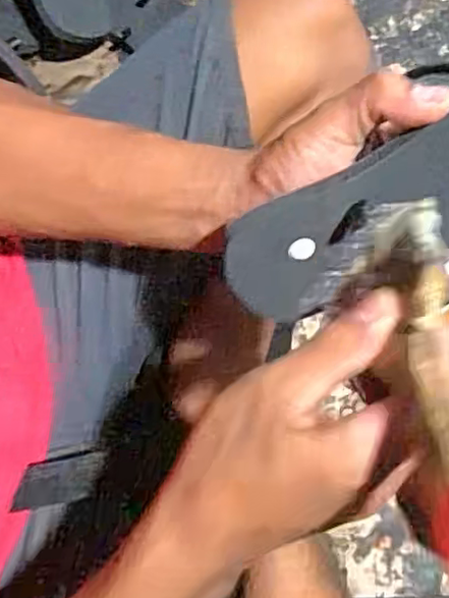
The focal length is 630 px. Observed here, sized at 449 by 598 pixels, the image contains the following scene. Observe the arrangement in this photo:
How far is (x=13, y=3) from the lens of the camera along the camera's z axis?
1.975ft

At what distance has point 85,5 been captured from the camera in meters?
0.601

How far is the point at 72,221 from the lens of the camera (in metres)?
0.361

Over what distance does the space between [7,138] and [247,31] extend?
0.538ft

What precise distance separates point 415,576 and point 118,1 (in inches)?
22.74

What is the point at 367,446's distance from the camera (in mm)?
252

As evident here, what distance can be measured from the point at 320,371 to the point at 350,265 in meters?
0.065

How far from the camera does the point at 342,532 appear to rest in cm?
55.3

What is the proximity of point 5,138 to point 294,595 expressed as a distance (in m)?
0.348

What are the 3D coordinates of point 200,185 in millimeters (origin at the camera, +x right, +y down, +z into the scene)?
(-12, -61, 329)

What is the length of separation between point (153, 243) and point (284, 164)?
0.306ft

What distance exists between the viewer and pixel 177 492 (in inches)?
11.11

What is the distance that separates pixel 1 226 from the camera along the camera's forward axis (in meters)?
0.377

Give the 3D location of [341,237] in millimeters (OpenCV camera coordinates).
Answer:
(58, -31, 304)

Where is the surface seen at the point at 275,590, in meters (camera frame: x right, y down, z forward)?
(0.040, 0.189, 0.470)

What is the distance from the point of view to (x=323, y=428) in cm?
26.4

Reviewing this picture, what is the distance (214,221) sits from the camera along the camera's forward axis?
33.2 centimetres
